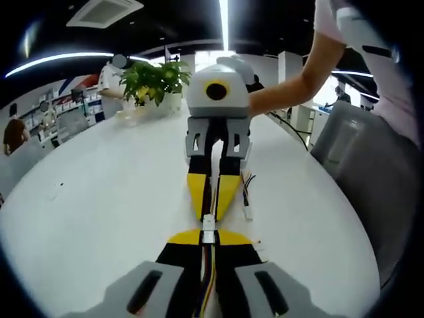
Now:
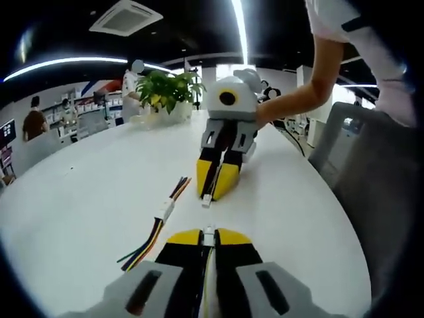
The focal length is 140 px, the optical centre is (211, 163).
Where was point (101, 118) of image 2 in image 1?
[81, 116]
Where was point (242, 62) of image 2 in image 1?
[222, 48]
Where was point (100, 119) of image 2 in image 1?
[80, 117]
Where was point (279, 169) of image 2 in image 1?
[290, 167]
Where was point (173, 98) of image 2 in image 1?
[161, 89]
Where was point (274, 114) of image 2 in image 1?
moved
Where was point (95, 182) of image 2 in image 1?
[95, 203]
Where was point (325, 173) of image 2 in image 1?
[327, 166]
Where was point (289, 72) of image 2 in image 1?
[270, 57]
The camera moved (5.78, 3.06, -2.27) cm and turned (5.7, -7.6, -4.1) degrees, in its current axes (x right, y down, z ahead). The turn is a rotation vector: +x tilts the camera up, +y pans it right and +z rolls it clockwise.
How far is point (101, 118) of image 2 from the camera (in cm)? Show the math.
In image 1: (81, 116)
Lens distortion: too large to triangulate
Estimated depth ≈ 182.2 cm
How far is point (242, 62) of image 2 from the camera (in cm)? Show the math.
In image 1: (222, 48)
Lens distortion: too large to triangulate
Estimated depth ≈ 415.0 cm
